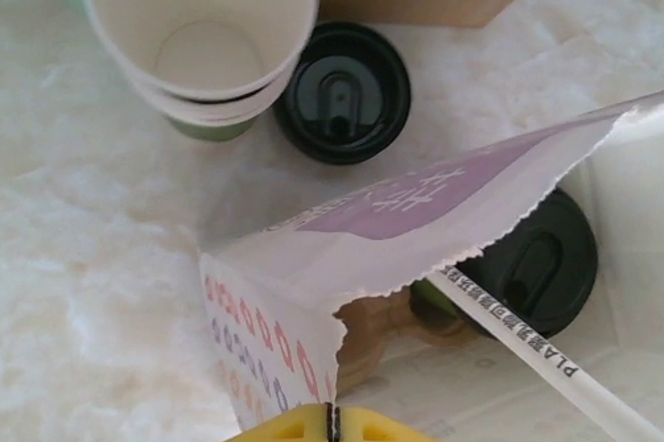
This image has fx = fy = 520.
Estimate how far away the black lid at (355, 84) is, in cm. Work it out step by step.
True size ≈ 9.1 cm
Endpoints: (316, 158), (381, 36)
Size in pixels = √((381 - 316)² + (158 - 36)²) = 138 px
Depth = focal length · true size / size in pixels = 520 · 9.1 / 138 = 34.3 cm
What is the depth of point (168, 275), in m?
0.346
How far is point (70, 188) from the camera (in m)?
0.334
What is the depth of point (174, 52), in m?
0.296
